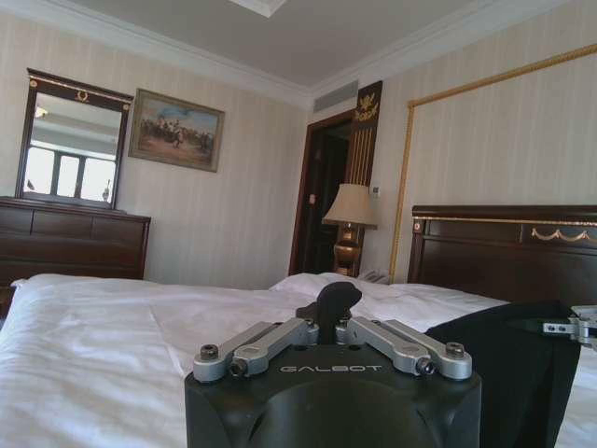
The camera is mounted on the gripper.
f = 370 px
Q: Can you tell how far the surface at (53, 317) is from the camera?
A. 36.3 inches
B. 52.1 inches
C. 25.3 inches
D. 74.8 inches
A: A. 36.3 inches
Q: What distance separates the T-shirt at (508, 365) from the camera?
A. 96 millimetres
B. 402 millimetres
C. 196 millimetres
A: B. 402 millimetres
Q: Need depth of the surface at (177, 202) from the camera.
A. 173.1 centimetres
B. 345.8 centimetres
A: B. 345.8 centimetres
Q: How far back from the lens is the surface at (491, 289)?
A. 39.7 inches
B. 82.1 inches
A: B. 82.1 inches
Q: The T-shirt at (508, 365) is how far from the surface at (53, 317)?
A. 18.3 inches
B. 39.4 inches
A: B. 39.4 inches
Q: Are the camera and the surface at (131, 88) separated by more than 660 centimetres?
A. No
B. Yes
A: A. No
